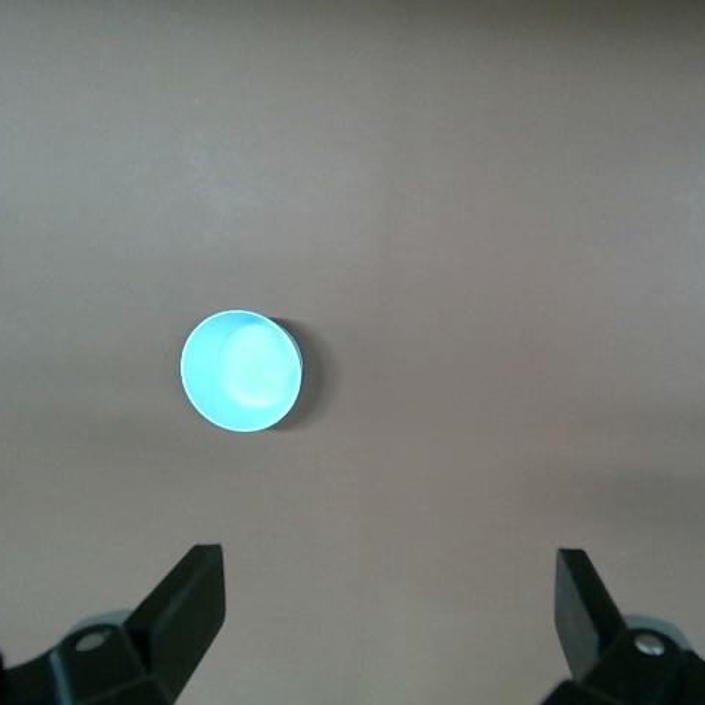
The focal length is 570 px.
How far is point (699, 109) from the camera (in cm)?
52.2
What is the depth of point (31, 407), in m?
0.614
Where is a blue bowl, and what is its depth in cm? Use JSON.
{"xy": [241, 360], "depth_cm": 58.0}
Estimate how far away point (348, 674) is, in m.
0.631
